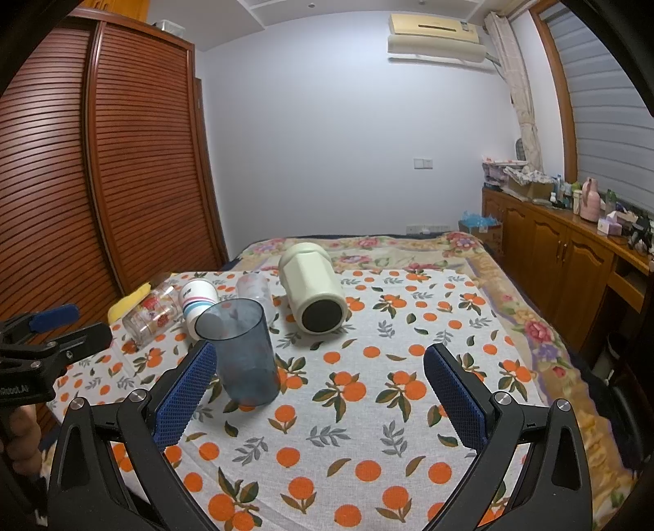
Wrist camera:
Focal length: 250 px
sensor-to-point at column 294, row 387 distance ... 0.253 m
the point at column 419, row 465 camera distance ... 0.151 m
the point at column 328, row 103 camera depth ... 1.818 m
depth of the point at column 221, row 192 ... 2.318 m
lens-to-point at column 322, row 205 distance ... 2.233 m
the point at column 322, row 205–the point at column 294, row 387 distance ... 2.108 m
